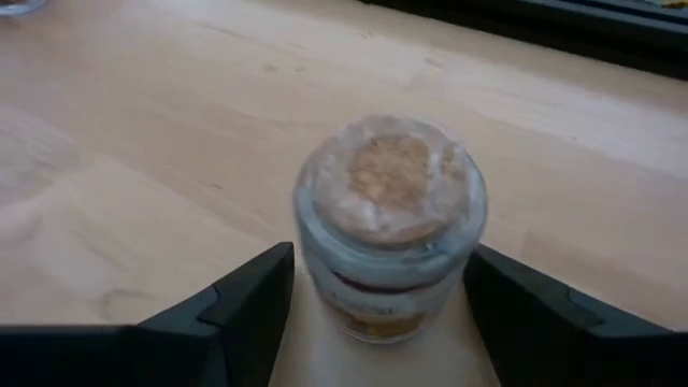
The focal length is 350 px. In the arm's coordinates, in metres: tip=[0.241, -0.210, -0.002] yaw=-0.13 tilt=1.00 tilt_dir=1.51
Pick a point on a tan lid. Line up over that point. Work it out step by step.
Tan lid: pixel (389, 194)
Spot straight below the gripper: (378, 254)
Error right in the picture ≈ 0.002 m
Error up in the picture ≈ -0.011 m, ignoring height (the point only appears above the landing spot because of the viewpoint)
Picture right, in the arm's axes = (cos(yaw), sin(yaw)) = (cos(-0.13), sin(-0.13)) = (0.992, -0.130)
Picture up, in the arm's axes = (-sin(yaw), cos(yaw)) = (0.130, 0.992)
Move = error right · picture right + error up · picture up = 0.002 · (0.992, -0.130) + (-0.011) · (0.130, 0.992) = (0.001, -0.011) m
Target = tip + move = (0.241, -0.210) + (0.001, -0.011) = (0.242, -0.221) m
Length of the move = √(0.001² + (-0.011)²) = 0.011 m
Lined up before moving (within 0.02 m)? 0.011 < 0.02, so yes
